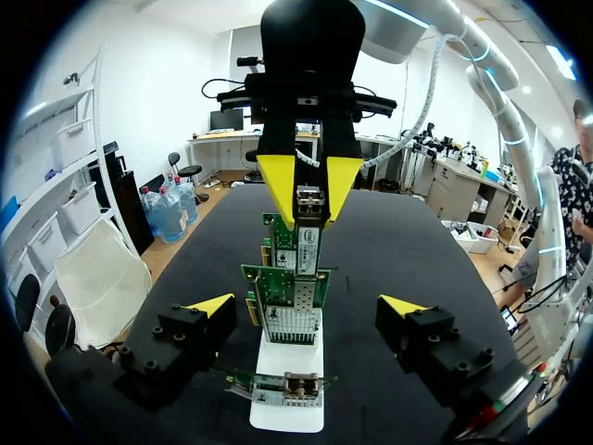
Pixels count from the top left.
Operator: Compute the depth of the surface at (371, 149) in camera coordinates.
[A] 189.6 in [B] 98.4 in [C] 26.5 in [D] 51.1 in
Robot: B
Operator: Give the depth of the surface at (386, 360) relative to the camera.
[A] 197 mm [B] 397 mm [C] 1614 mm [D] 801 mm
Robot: A
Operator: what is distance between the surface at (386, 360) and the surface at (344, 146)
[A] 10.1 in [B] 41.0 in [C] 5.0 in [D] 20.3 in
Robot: A
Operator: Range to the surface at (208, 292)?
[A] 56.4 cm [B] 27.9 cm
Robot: B
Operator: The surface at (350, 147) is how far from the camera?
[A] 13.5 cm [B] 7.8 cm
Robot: A
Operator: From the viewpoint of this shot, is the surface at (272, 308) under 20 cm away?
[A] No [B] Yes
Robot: B
